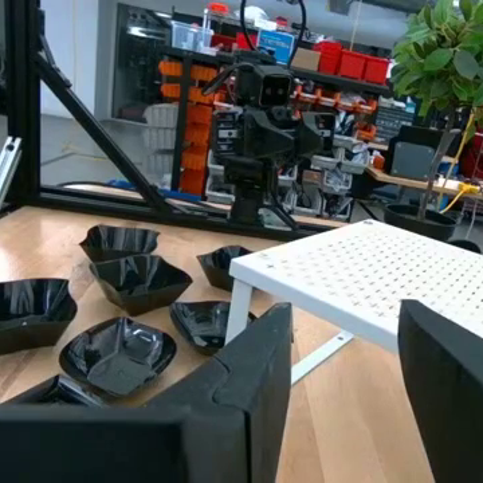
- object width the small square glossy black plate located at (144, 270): 9.0 centimetres
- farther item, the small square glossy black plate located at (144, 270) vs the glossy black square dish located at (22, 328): The small square glossy black plate
